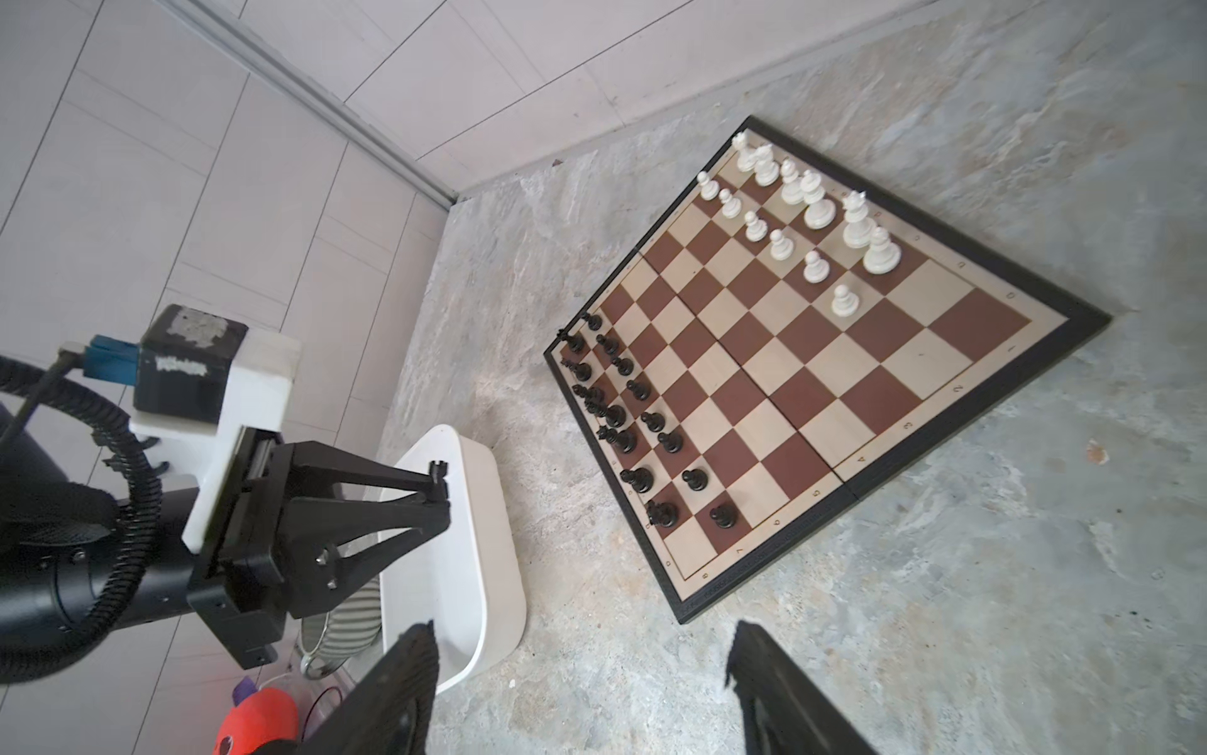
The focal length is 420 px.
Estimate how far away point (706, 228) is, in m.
0.385
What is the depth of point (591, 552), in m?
0.392
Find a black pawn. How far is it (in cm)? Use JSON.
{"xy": [693, 475], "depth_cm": 31.5}
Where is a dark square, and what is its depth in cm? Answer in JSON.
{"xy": [877, 399], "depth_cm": 26.8}
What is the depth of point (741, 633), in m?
0.092
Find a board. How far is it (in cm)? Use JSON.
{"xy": [806, 399], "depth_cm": 29.4}
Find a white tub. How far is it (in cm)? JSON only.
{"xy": [454, 586], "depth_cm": 49.4}
